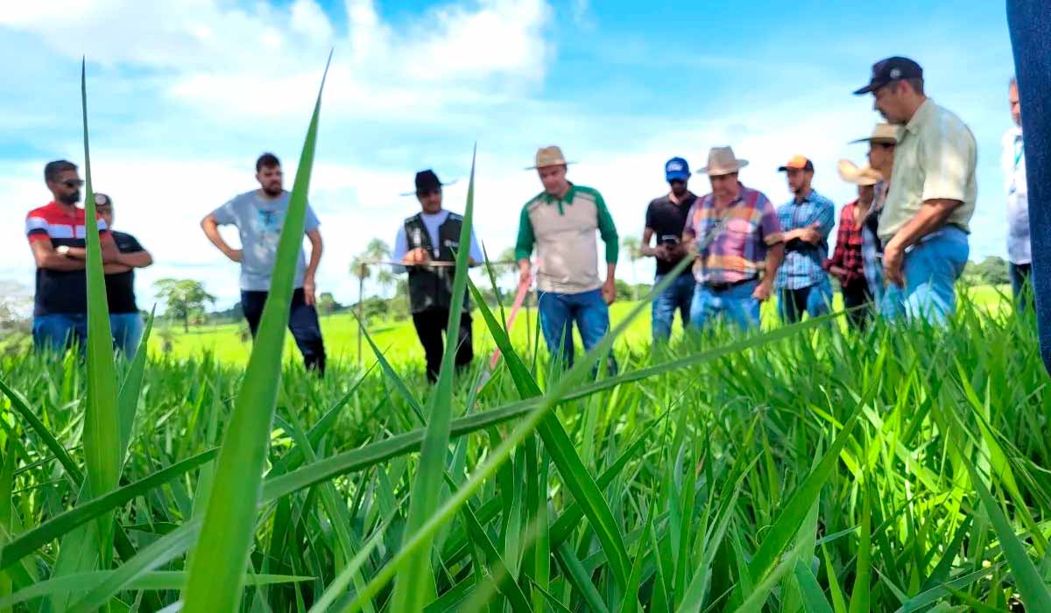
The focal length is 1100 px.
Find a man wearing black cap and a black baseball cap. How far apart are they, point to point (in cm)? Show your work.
Man wearing black cap: at (924, 195), depth ≈ 441.7 cm
Black baseball cap: at (892, 73), depth ≈ 471.8 cm
Difference in the image plane ≈ 56.0 cm
Depth difference = 471.8 − 441.7 = 30.1 cm
Total distance = √(difference in the image plane² + depth difference²) = √(56.0² + 30.1²) = 63.6 cm
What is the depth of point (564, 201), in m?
6.48
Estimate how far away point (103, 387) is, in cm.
209.1
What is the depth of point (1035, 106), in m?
2.40
